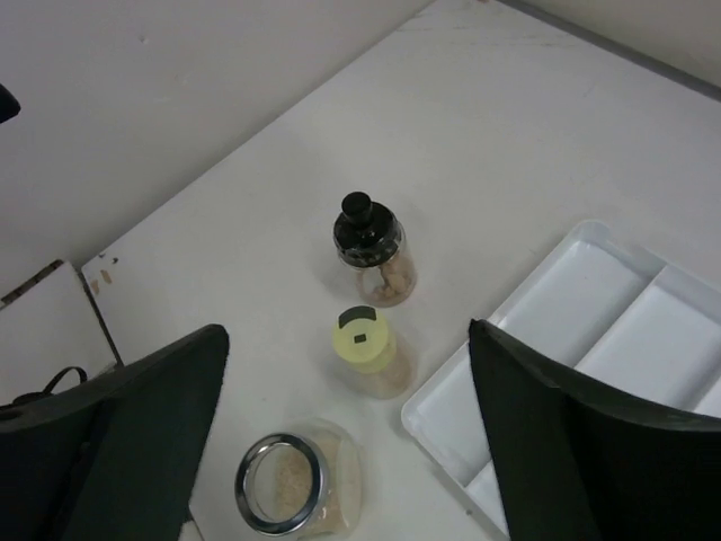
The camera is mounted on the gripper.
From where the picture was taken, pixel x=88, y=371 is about 51.5 centimetres away.
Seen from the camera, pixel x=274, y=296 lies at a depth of 50.3 centimetres.
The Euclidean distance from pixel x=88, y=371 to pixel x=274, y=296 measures 23.8 centimetres.
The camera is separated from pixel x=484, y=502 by 35.4 centimetres.
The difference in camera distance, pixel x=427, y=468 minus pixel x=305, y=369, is -6.9 centimetres.
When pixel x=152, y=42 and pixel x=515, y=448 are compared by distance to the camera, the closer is pixel x=515, y=448.
